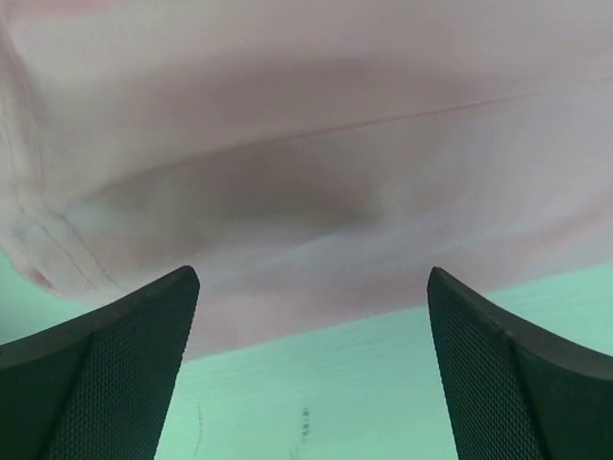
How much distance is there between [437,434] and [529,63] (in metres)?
0.195

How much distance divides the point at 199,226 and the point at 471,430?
125 millimetres

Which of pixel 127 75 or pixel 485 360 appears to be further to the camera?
pixel 127 75

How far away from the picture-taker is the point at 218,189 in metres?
0.178

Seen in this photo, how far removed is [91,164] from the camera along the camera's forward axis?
17.1 centimetres

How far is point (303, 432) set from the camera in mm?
237

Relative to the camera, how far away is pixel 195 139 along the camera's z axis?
0.556 ft

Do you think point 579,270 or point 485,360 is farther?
point 579,270

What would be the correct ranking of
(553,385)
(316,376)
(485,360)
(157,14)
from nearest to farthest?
(553,385)
(485,360)
(157,14)
(316,376)

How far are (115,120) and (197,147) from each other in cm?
3.0

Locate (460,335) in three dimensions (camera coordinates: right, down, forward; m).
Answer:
(0.039, 0.026, 0.110)

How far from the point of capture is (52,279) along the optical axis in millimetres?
187

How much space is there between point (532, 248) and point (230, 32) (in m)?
0.157

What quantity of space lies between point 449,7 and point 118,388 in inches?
6.17

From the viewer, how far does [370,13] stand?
15.5 centimetres

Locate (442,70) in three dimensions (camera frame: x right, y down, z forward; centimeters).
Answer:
(5.1, -6.0, 16.4)

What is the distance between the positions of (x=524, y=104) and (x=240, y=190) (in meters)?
0.118

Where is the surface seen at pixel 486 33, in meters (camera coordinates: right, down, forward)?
(0.066, -0.072, 0.160)

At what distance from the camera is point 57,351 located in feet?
0.264

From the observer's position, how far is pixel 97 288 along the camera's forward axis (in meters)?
0.191

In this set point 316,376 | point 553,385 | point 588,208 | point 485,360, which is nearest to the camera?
point 553,385

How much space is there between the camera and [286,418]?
232mm

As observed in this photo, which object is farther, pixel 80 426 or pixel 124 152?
pixel 124 152
